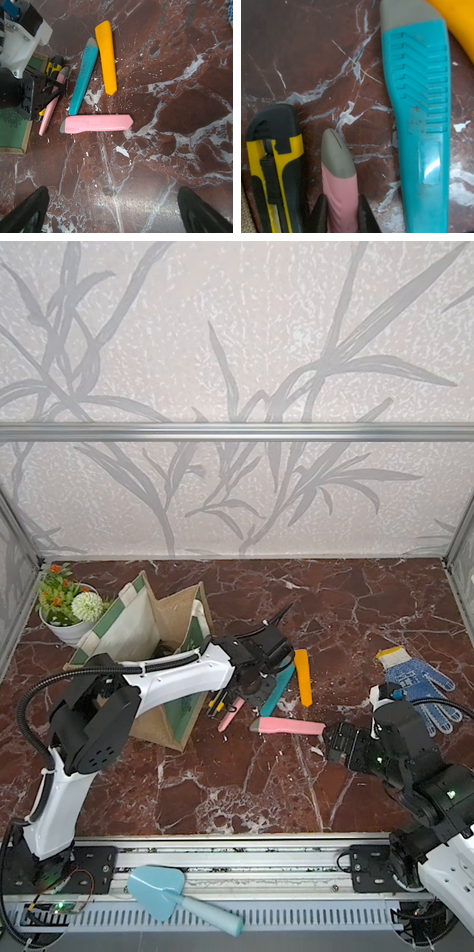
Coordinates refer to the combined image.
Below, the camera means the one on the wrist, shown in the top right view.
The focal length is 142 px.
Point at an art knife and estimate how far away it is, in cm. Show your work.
Location: (338, 183)
Edges: (323, 190), (357, 188)
Span in the image = √((357 - 323)² + (190 - 188)²) = 34 px
Physical span ≈ 2.2 cm
Distance from the camera = focal length × physical span / span in the image = 142 × 2.2 / 34 = 9.2 cm
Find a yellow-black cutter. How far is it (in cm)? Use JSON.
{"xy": [275, 163], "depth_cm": 9.6}
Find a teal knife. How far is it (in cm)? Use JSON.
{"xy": [420, 106], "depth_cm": 7.9}
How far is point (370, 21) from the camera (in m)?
0.09
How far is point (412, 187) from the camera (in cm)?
8.8
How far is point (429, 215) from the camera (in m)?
0.09
